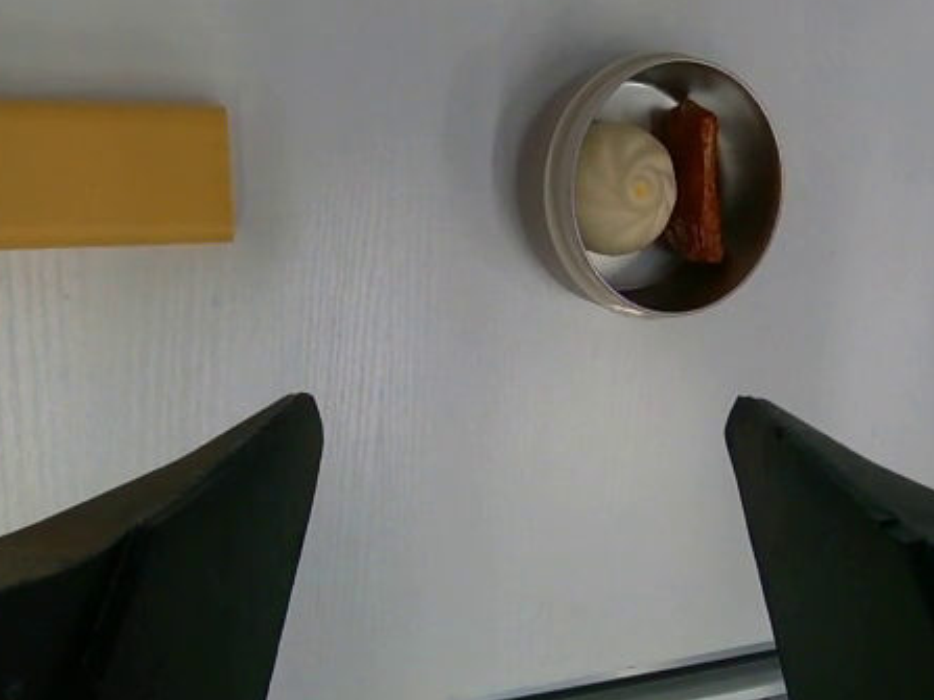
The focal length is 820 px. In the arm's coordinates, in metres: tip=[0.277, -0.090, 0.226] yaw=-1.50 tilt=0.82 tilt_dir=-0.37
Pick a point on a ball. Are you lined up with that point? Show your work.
Ball: pixel (627, 184)
Where the gripper would land if lowered straight down: (320, 287)
Offset right in the picture ≈ 0.122 m
Offset up in the picture ≈ 0.044 m
Picture right, in the arm's axes = (cos(yaw), sin(yaw)) = (cos(-1.50), sin(-1.50)) = (0.071, -0.997)
Picture up, in the arm's axes = (-sin(yaw), cos(yaw)) = (0.997, 0.071)
Move = offset right × picture right + offset up × picture up = 0.122 × (0.071, -0.997) + 0.044 × (0.997, 0.071) = (0.053, -0.119) m
Target = tip + move = (0.277, -0.090) + (0.053, -0.119) = (0.330, -0.209) m
Distance to move = √(0.053² + (-0.119)²) = 0.130 m
Lined up (within 0.02 m)? 0.130 ≥ 0.02, so no
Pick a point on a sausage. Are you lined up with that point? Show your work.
Sausage: pixel (692, 182)
Where the gripper would land if lowered straight down: (320, 287)
Offset right in the picture ≈ 0.162 m
Offset up in the picture ≈ 0.046 m
Picture right, in the arm's axes = (cos(yaw), sin(yaw)) = (cos(-1.50), sin(-1.50)) = (0.071, -0.997)
Picture up, in the arm's axes = (-sin(yaw), cos(yaw)) = (0.997, 0.071)
Move = offset right × picture right + offset up × picture up = 0.162 × (0.071, -0.997) + 0.046 × (0.997, 0.071) = (0.057, -0.158) m
Target = tip + move = (0.277, -0.090) + (0.057, -0.158) = (0.334, -0.248) m
Distance to move = √(0.057² + (-0.158)²) = 0.168 m
Lined up (within 0.02 m)? 0.168 ≥ 0.02, so no
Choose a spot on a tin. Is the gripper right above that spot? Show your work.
Tin: pixel (556, 197)
Where the gripper would land if lowered straight down: (320, 287)
Offset right in the picture ≈ 0.091 m
Offset up in the picture ≈ 0.039 m
Picture right, in the arm's axes = (cos(yaw), sin(yaw)) = (cos(-1.50), sin(-1.50)) = (0.071, -0.997)
Picture up, in the arm's axes = (-sin(yaw), cos(yaw)) = (0.997, 0.071)
Move = offset right × picture right + offset up × picture up = 0.091 × (0.071, -0.997) + 0.039 × (0.997, 0.071) = (0.045, -0.088) m
Target = tip + move = (0.277, -0.090) + (0.045, -0.088) = (0.322, -0.178) m
Distance to move = √(0.045² + (-0.088)²) = 0.099 m
Lined up (within 0.02 m)? 0.099 ≥ 0.02, so no
